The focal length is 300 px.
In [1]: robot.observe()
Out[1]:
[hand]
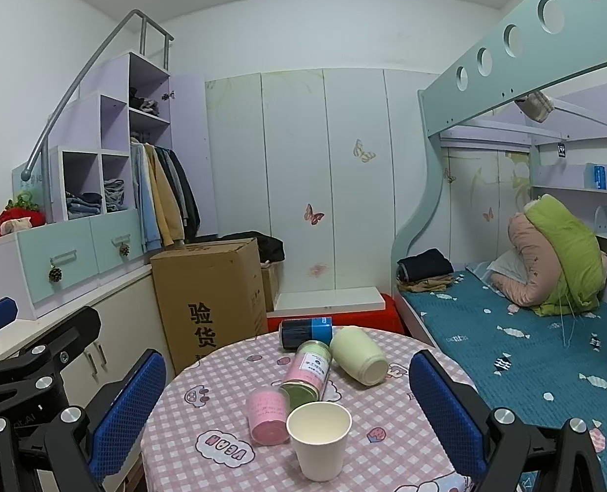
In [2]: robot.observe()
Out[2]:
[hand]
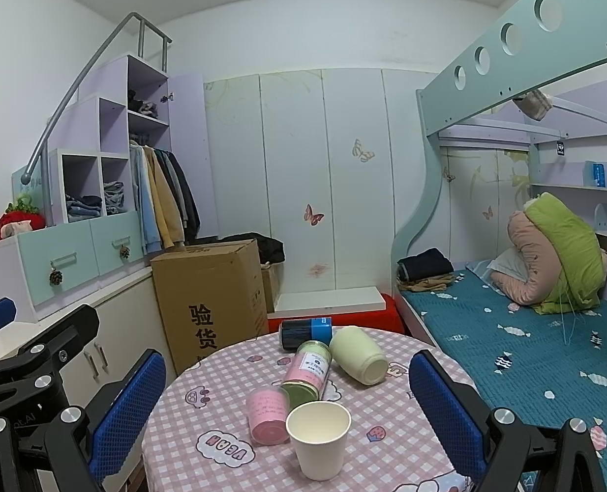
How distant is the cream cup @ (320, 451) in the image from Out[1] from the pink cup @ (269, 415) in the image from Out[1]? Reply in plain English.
The cream cup @ (320, 451) in the image from Out[1] lies at a distance from the pink cup @ (269, 415) in the image from Out[1] of about 10.7 cm.

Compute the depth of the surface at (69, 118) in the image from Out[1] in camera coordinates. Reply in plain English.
The distance from the camera to the surface at (69, 118) in the image from Out[1] is 101.3 cm.

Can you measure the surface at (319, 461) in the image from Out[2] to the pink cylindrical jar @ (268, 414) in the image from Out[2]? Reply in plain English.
The distance of the surface at (319, 461) in the image from Out[2] from the pink cylindrical jar @ (268, 414) in the image from Out[2] is about 10.5 cm.

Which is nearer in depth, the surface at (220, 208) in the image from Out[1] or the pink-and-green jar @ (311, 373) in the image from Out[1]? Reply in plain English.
Between the surface at (220, 208) in the image from Out[1] and the pink-and-green jar @ (311, 373) in the image from Out[1], the lens is nearest to the pink-and-green jar @ (311, 373) in the image from Out[1].

